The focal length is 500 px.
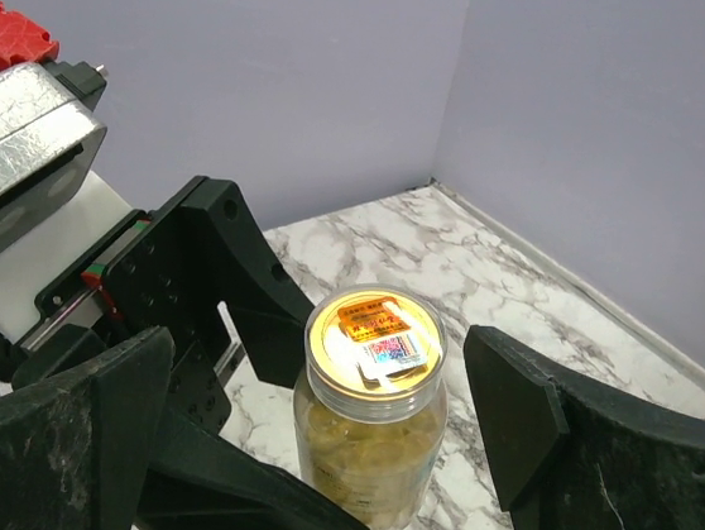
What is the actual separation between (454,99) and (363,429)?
81.7cm

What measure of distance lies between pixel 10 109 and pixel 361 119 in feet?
2.344

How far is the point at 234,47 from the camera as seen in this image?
611mm

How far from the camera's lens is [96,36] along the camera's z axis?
1.712 feet

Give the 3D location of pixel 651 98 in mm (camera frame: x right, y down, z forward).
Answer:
(360, -201, 605)

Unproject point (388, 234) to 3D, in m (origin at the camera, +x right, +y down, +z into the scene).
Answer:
(0.056, -0.047, 0.779)

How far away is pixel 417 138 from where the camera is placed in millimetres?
890

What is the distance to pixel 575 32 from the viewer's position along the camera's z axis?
659 mm

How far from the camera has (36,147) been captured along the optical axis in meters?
0.112

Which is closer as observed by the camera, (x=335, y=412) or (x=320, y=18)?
(x=335, y=412)

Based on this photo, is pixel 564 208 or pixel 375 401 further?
pixel 564 208

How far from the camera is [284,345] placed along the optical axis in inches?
8.15

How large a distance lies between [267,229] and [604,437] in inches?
29.93

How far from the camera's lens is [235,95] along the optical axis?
2.132ft

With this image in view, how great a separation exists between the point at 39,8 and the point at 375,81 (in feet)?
1.464

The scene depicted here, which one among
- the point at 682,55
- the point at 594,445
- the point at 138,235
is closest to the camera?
the point at 594,445

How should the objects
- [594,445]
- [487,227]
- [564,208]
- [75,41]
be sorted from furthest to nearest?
[487,227] > [564,208] > [75,41] > [594,445]

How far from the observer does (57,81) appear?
4.84 inches

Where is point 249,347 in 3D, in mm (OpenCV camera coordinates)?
(-46, 36, 218)

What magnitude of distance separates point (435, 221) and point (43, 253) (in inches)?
28.29

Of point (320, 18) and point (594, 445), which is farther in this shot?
point (320, 18)

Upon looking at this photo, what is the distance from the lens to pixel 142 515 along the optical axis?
0.547 ft

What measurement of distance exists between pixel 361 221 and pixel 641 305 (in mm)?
417
